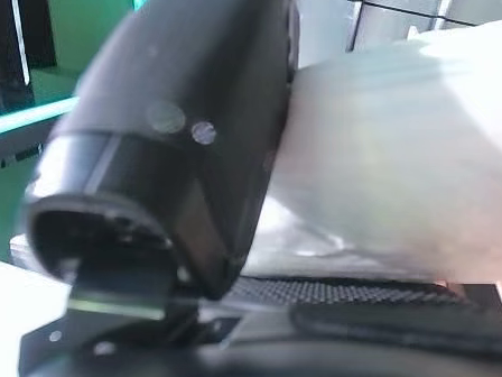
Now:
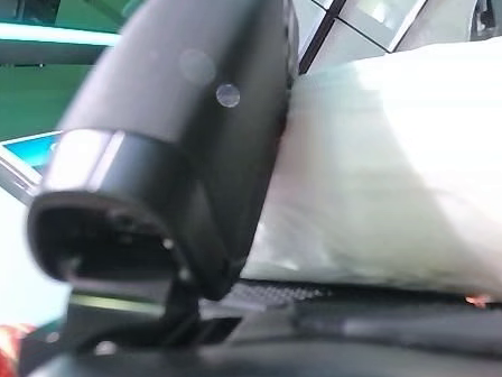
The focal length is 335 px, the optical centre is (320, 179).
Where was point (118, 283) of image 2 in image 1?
moved
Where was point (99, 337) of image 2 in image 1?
on the gripper
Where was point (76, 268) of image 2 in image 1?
on the gripper
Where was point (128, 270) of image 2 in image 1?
on the gripper
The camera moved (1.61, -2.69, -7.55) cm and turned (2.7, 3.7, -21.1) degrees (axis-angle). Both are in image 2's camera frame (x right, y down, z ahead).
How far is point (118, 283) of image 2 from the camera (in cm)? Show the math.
Match in image 1: it moved, so can't triangulate
Depth: about 5.1 cm
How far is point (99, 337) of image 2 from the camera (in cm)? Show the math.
Match in image 1: it moves with the camera, so can't triangulate
Depth: about 4.9 cm
